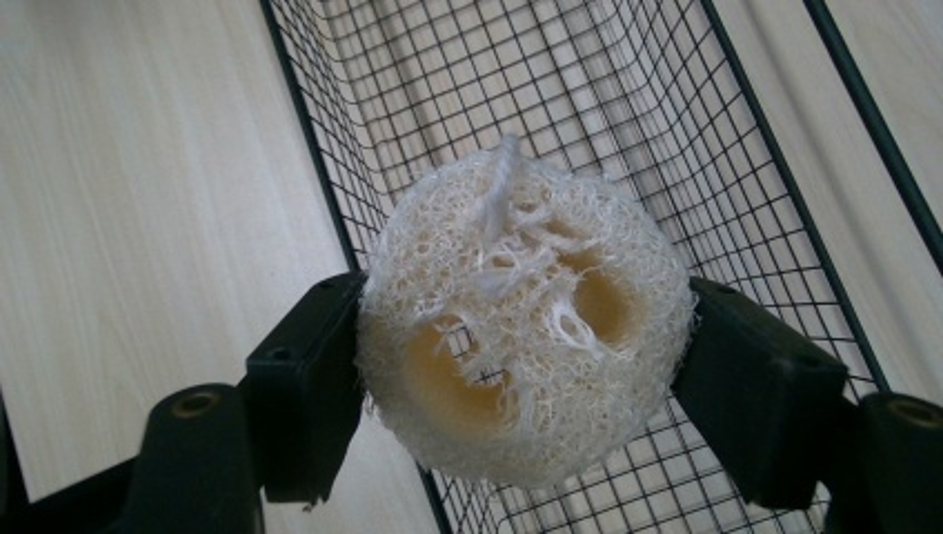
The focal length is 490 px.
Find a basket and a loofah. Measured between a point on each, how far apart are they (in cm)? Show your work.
Basket: pixel (608, 78), depth ≈ 24.3 cm
Loofah: pixel (528, 303), depth ≈ 8.0 cm
Gap in the image plane ≈ 11.7 cm
Depth gap = 24.3 - 8.0 = 16.3 cm
Distance = √(gap in the image plane² + depth gap²) = √(11.7² + 16.3²) = 20.1 cm
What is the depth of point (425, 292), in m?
0.081
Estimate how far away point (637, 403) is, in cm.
8.3
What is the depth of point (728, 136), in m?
0.234
